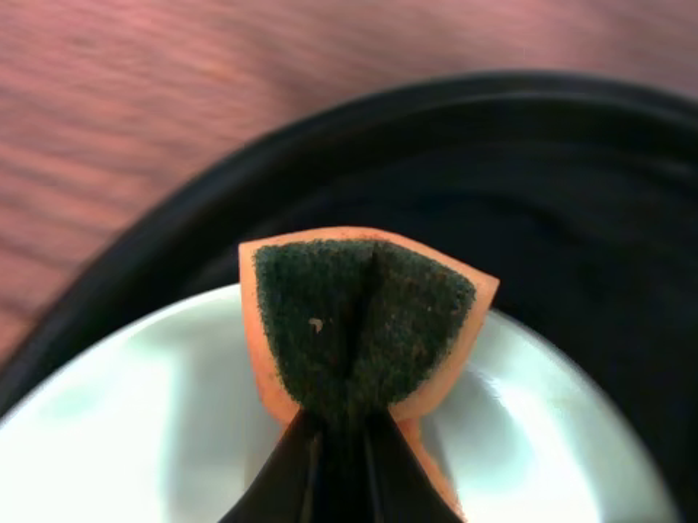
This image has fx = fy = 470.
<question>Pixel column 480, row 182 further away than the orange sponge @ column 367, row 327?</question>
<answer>Yes</answer>
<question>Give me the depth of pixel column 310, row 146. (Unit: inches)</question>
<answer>5.3 in</answer>
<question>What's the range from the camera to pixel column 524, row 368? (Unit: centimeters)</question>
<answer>13.8 cm</answer>
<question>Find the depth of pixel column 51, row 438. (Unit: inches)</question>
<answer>4.5 in</answer>
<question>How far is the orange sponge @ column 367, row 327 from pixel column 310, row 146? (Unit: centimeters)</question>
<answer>6.1 cm</answer>
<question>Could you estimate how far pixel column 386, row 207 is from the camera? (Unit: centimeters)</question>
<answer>14.9 cm</answer>
